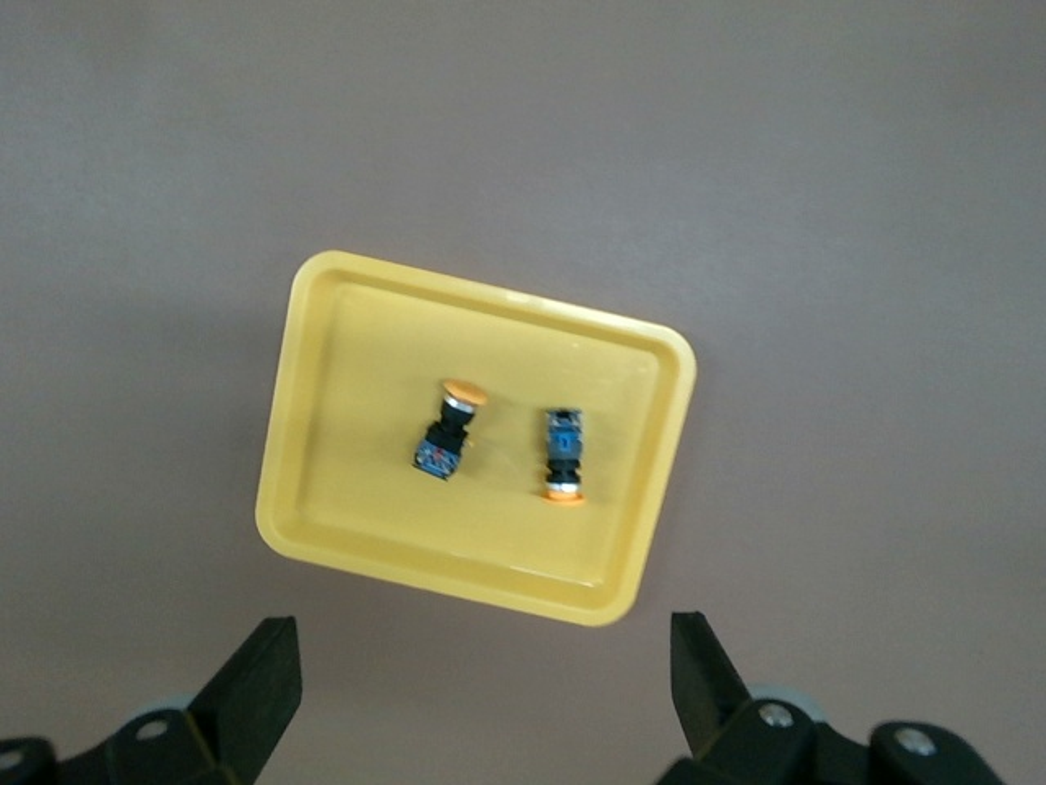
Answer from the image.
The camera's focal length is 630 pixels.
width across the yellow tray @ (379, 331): 33 cm
